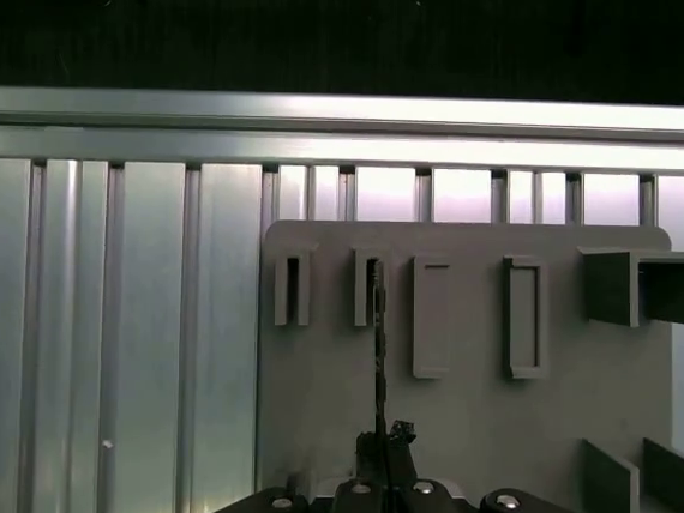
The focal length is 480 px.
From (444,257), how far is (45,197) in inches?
8.04

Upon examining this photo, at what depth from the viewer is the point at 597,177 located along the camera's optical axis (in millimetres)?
245

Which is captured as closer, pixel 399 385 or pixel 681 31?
pixel 399 385

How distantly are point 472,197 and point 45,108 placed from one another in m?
0.22

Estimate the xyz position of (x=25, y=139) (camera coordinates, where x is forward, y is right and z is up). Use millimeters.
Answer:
(243, -161, 60)

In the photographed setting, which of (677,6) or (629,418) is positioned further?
(677,6)

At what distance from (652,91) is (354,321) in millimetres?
1147

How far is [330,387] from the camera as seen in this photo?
0.775 ft

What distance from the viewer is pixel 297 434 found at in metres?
0.24

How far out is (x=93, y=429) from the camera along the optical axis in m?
0.24

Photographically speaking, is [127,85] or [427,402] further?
[127,85]

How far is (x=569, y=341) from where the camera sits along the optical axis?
0.777 feet

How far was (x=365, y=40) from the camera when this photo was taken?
1040mm

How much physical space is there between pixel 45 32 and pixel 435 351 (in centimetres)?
119.1

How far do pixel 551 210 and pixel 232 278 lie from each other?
168 mm

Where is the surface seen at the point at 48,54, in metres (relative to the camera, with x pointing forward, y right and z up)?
(1.036, -0.642, 0.443)

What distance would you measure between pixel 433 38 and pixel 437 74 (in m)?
0.08

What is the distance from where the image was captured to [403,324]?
0.771 ft

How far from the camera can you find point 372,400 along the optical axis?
0.774 feet

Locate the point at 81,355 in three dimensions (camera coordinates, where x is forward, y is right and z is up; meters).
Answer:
(0.242, -0.132, -0.050)

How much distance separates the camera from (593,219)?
244 mm
